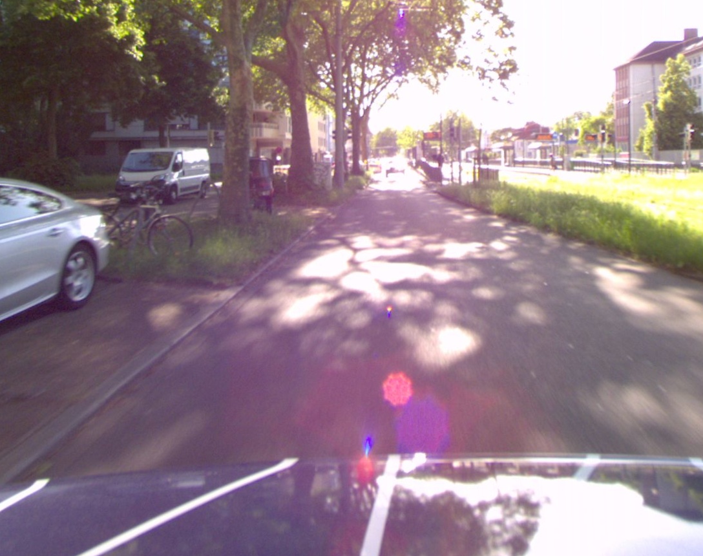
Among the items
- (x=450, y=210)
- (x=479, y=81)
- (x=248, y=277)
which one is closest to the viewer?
(x=248, y=277)

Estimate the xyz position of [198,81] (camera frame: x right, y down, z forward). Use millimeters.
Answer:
(-10691, -13971, 40909)

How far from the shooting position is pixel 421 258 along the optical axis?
9.67 m

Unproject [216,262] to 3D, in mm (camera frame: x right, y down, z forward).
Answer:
(-1824, -256, 8489)

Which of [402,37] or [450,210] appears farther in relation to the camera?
[402,37]

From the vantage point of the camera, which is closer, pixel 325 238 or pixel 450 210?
pixel 325 238

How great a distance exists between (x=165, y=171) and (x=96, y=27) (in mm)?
7981

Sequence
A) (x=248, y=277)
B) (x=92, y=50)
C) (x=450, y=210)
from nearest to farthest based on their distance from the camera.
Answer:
1. (x=248, y=277)
2. (x=450, y=210)
3. (x=92, y=50)

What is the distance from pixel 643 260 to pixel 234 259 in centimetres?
588

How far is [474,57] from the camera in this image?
70.3 ft

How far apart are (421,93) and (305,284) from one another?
55.8 meters

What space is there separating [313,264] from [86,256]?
404cm

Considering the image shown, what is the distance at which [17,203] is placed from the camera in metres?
5.51

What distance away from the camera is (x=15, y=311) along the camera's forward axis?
5168mm

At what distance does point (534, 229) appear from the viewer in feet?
39.6

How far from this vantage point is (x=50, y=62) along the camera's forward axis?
2908 centimetres

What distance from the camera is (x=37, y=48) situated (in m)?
25.1

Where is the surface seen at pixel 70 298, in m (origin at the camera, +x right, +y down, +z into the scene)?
(-2.66, 0.14, 6.06)

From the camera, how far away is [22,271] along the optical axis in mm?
5231

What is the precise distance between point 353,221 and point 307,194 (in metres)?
4.54

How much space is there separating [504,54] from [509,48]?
2.38ft

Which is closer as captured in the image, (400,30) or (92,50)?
(92,50)

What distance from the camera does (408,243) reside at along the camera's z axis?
37.5 feet
